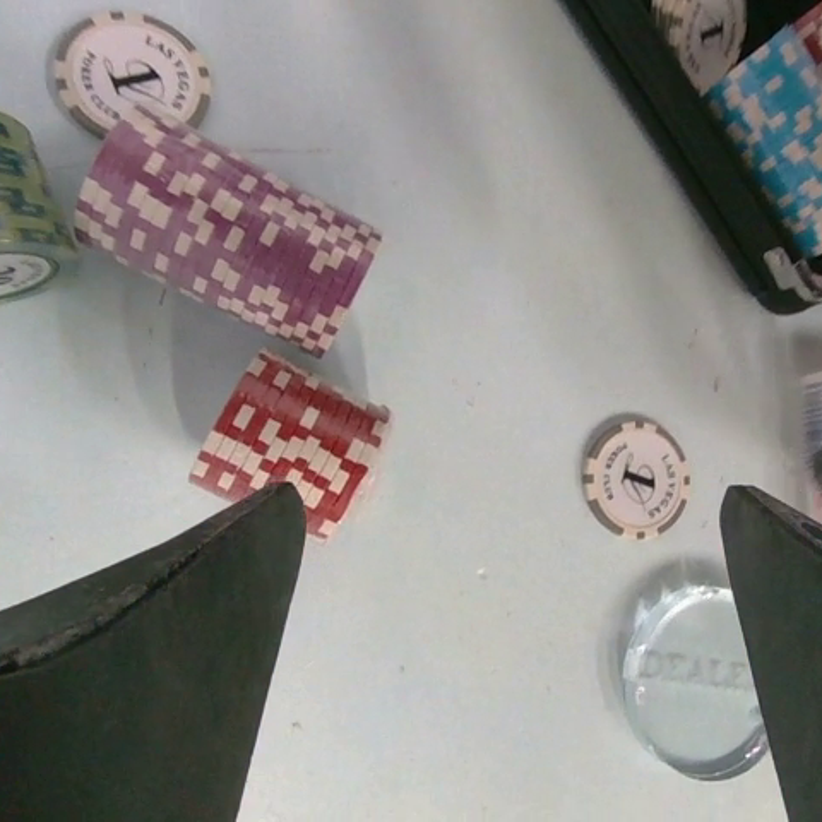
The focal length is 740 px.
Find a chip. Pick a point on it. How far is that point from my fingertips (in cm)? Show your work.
Where the fingertips would meet: pixel (504, 500), depth ~ 14.9 cm
Chip: pixel (636, 466), depth ~ 25.2 cm
Ahead = object depth - fingertip depth = 25.2 - 14.9 = 10.3 cm
Right of the fingertips ~ 4.3 cm
Down from the fingertips ~ 0.1 cm
Total distance = sqrt(ahead**2 + right**2 + down**2) = sqrt(10.3**2 + 4.3**2 + 0.1**2) = 11.2 cm
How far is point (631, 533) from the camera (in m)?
0.248
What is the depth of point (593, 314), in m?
0.255
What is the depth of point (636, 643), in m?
0.244
